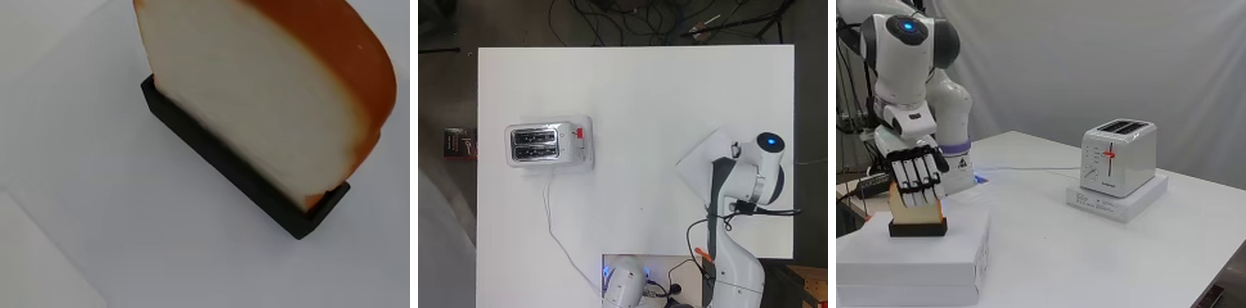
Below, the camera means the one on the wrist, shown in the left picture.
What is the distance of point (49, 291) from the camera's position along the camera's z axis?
27.1 centimetres

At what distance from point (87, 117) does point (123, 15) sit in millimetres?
102

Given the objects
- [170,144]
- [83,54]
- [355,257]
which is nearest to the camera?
[355,257]

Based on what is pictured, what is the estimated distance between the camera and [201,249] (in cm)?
26.3

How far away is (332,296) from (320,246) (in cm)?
3.0

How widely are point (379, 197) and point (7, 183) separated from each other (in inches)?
10.69

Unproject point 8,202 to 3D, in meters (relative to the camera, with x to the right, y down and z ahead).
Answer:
(-0.149, 0.036, 0.295)

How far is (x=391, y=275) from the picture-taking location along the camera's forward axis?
250 millimetres

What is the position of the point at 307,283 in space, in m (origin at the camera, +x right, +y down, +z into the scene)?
(0.065, 0.083, 0.251)

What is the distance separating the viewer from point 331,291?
0.249 m

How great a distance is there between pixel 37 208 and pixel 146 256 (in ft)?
0.296

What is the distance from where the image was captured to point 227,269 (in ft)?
0.845

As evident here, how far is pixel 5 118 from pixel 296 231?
239mm

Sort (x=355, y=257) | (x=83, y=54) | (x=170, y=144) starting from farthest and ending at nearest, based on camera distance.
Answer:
(x=83, y=54) → (x=170, y=144) → (x=355, y=257)

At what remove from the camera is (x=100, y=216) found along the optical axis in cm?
27.8

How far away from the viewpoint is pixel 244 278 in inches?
10.03

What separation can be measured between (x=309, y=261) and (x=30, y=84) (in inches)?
10.11

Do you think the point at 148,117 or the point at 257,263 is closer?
the point at 257,263

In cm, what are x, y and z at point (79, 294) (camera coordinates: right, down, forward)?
(-8.7, 9.6, 26.8)

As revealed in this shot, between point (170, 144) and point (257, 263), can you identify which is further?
point (170, 144)

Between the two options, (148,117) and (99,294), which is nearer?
(99,294)

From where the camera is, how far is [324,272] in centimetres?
25.3

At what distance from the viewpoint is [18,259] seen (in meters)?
0.281
